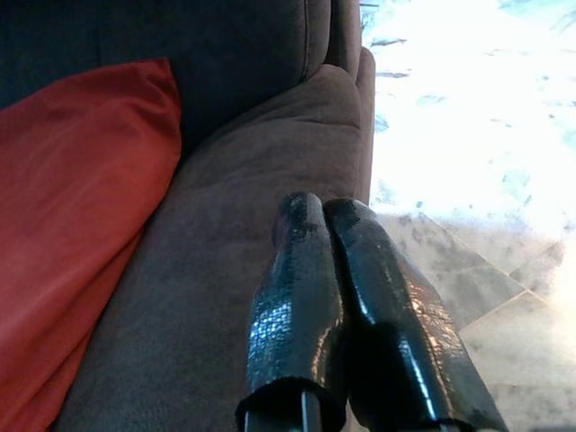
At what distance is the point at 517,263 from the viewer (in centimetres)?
80.7

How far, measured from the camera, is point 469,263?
2.731ft

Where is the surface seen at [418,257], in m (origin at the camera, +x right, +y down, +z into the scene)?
(0.319, 0.113, 0.871)

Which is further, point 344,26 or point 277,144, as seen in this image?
point 344,26

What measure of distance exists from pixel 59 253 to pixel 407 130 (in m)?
1.09

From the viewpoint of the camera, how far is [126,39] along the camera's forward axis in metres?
0.47

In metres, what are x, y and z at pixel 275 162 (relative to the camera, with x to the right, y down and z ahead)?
(-0.012, -0.050, 0.375)

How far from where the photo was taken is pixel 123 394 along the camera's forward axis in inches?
9.57

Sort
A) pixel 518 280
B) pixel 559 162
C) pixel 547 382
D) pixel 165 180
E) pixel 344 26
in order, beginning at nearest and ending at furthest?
pixel 165 180, pixel 344 26, pixel 547 382, pixel 518 280, pixel 559 162

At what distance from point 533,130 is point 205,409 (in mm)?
1206

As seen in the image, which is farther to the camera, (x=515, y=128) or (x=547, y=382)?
(x=515, y=128)

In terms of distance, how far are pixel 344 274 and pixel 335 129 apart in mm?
383

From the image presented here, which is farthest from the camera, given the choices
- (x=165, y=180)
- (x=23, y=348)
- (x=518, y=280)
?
(x=518, y=280)

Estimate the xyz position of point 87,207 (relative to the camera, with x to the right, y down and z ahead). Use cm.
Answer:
(-20.9, -0.4, 37.7)

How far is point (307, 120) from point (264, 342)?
0.40 meters

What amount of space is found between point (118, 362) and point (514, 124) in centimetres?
123.1

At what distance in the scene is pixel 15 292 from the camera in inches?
12.37

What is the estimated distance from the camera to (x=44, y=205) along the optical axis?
387mm

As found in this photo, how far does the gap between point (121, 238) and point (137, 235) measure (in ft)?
0.07

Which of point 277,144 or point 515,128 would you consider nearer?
point 277,144

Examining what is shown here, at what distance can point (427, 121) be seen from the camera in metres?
1.21

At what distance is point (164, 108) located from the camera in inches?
18.07

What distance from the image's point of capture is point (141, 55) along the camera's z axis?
1.530 feet
